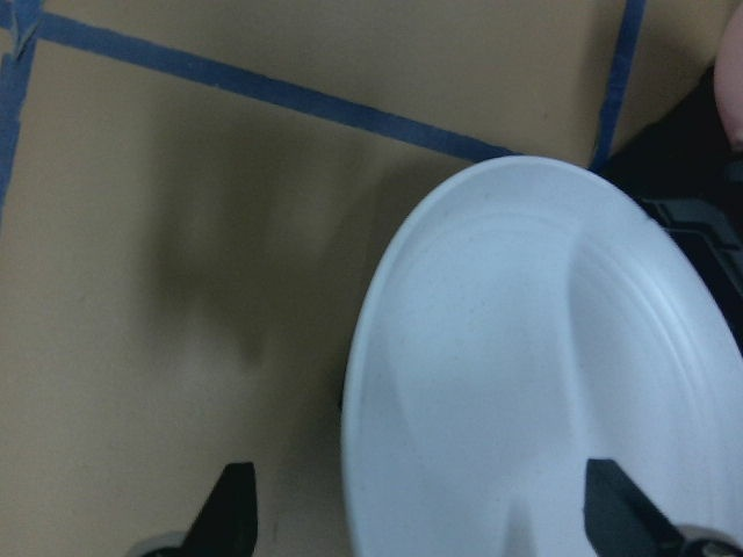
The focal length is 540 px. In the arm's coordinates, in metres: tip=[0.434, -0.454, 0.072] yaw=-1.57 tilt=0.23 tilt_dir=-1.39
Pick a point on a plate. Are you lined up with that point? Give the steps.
Plate: at (540, 333)
Spot straight below the gripper: (406, 459)
Error right in the image ≈ 0.063 m
Error up in the image ≈ 0.032 m
Image right, in the arm's axes = (cos(yaw), sin(yaw)) = (cos(-1.57), sin(-1.57)) = (0.001, -1.000)
Image up, in the arm's axes = (-sin(yaw), cos(yaw)) = (1.000, 0.001)
Move = error right × image right + error up × image up = 0.063 × (0.001, -1.000) + 0.032 × (1.000, 0.001) = (0.032, -0.063) m
Target = tip + move = (0.434, -0.454) + (0.032, -0.063) = (0.466, -0.517) m
Distance to move = √(0.032² + (-0.063)²) = 0.071 m
Lined up (within 0.02 m)? 0.071 ≥ 0.02, so no
